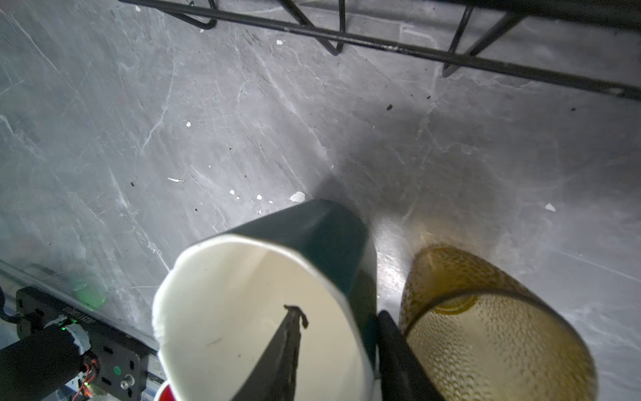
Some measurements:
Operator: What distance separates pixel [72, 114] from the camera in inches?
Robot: 9.2 in
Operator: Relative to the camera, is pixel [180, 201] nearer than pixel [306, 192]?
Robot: no
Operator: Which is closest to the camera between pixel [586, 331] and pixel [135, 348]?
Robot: pixel [586, 331]
